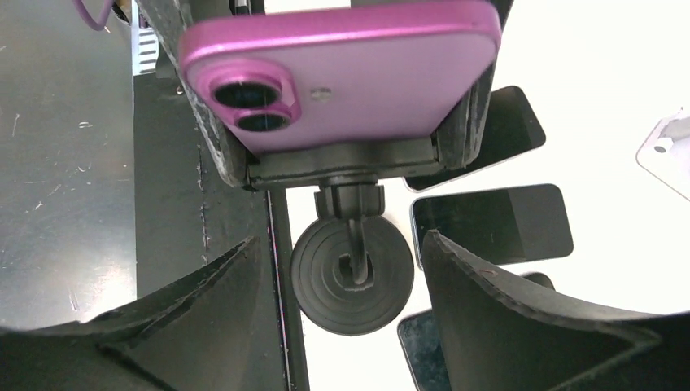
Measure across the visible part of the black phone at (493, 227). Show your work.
Actual size ≈ 14.7 cm
Edges: (414, 236), (567, 219)
Apparent size = √((567 - 414)² + (236 - 219)²) = 154 px
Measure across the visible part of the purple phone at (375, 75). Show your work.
Actual size ≈ 6.8 cm
Edges: (195, 90), (487, 66)
Apparent size = √((487 - 195)² + (90 - 66)²) = 293 px
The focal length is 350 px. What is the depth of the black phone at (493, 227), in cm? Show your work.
Distance from the camera = focal length · actual size / apparent size = 350 · 14.7 / 154 = 33.4 cm
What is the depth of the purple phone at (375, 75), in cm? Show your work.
Distance from the camera = focal length · actual size / apparent size = 350 · 6.8 / 293 = 8.1 cm
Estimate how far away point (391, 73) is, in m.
0.083
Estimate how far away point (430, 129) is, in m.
0.124
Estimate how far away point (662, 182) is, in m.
0.340
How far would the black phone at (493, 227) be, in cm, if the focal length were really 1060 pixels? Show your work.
Distance from the camera = focal length · actual size / apparent size = 1060 · 14.7 / 154 = 101.2 cm
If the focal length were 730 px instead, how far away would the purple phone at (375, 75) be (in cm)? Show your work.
Distance from the camera = focal length · actual size / apparent size = 730 · 6.8 / 293 = 16.9 cm
